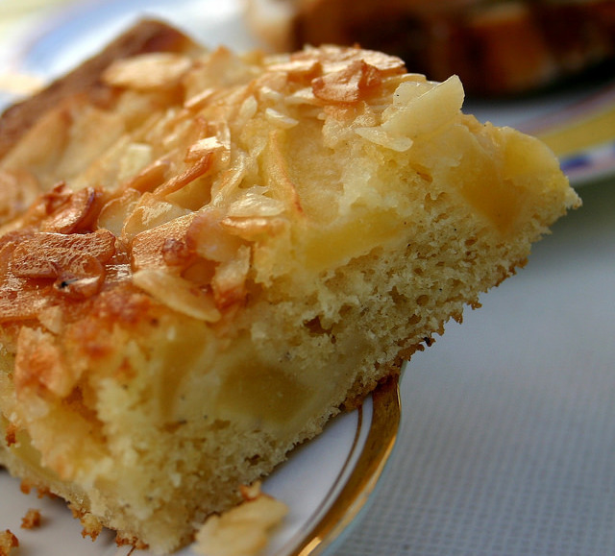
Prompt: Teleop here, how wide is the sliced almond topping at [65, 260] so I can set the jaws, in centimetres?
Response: 0.9 centimetres

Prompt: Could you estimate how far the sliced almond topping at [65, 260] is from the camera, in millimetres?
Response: 166 millimetres

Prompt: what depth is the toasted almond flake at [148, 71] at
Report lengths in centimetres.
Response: 22.1 centimetres

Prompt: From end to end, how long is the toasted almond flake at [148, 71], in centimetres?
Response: 1.8 centimetres

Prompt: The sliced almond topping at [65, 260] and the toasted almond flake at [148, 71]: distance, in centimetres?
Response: 6.7 centimetres

